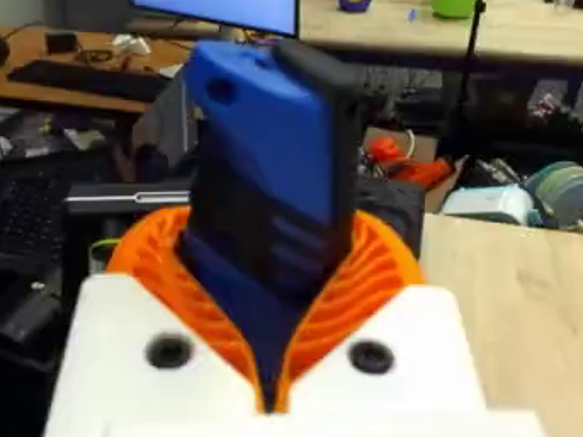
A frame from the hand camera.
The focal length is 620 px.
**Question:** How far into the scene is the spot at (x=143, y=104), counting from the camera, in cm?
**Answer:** 134

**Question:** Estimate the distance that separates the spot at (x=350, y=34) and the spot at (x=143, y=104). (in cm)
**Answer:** 101

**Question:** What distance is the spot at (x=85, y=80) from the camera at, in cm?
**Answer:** 144

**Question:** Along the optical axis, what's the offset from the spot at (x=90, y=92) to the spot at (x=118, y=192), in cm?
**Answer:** -109

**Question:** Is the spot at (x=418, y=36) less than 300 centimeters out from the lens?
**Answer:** yes

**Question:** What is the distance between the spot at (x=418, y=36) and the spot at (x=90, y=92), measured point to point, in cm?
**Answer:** 122

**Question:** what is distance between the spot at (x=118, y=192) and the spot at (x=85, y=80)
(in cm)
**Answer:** 126

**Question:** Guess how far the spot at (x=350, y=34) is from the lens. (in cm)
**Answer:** 212

